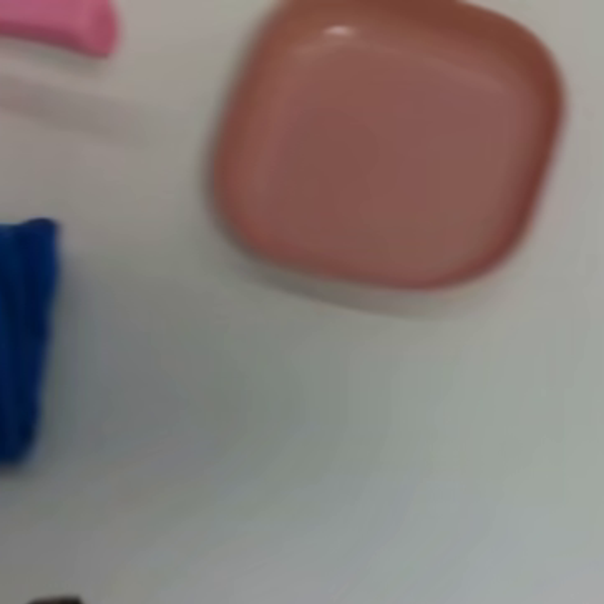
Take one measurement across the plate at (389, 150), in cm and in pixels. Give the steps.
Actual size ≈ 14.1 cm
Edges: (224, 107), (548, 168)
Size in pixels = √((548 − 224)² + (168 − 107)²) = 330 px
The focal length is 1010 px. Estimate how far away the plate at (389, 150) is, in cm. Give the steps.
Depth = focal length × actual size / size in pixels = 1010 × 14.1 / 330 = 43.2 cm
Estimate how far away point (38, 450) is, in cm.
38.0
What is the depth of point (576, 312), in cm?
41.9
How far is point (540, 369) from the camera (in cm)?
40.9
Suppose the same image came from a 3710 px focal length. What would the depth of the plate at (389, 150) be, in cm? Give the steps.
Depth = focal length × actual size / size in pixels = 3710 × 14.1 / 330 = 158.5 cm
